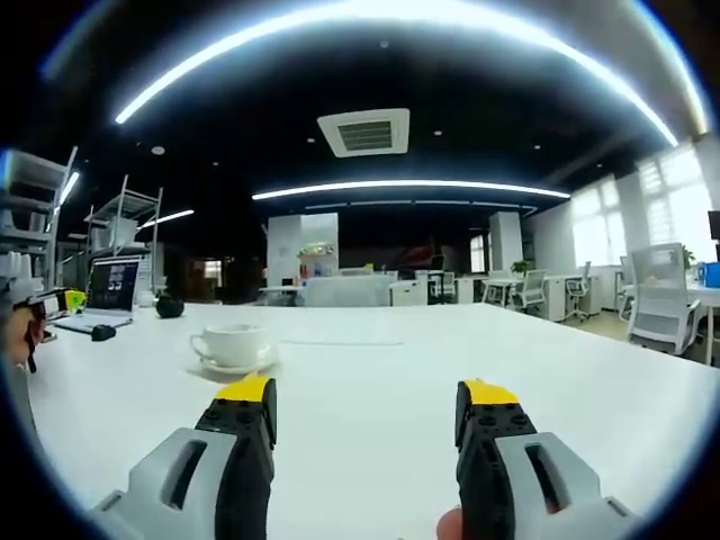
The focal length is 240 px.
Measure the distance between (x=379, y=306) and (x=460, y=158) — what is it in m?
2.901

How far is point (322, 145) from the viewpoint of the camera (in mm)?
2752

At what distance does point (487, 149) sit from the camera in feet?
8.680

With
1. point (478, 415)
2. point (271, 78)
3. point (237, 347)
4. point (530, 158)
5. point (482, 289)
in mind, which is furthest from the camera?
point (482, 289)

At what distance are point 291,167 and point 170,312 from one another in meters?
3.118

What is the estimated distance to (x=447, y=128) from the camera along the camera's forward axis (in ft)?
7.606

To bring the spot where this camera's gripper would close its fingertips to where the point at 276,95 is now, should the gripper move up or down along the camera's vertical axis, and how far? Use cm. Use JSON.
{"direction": "up", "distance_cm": 175.8}

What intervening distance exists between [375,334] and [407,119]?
2.319m

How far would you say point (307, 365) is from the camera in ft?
1.267

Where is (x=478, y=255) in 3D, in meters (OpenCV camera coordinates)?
(2.760, -0.375, 5.264)

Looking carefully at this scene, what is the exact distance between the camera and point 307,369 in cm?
36.7

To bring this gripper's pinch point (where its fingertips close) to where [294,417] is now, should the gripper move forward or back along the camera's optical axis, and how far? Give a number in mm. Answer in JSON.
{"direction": "forward", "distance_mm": 90}

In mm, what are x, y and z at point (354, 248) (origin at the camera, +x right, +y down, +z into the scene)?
(-206, -514, 5202)

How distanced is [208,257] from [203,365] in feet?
18.300

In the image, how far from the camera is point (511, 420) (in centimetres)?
6.1

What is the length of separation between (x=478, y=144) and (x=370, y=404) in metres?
3.337

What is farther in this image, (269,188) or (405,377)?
(269,188)

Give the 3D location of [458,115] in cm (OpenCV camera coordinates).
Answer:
(102.8, -170.8, 203.6)

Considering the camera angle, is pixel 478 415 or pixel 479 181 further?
pixel 479 181

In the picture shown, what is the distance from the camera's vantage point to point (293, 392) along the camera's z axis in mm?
281

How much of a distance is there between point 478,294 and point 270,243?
17.392ft

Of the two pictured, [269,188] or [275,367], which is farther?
[269,188]

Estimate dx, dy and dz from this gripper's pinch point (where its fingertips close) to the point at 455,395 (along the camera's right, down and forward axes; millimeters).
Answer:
(103, 101, 127)

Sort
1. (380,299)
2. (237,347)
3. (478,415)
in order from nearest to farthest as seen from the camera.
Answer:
(478,415)
(237,347)
(380,299)

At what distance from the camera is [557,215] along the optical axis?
4.146 metres

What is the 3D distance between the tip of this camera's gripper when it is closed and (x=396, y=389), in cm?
19.4

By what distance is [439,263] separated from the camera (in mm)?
3436
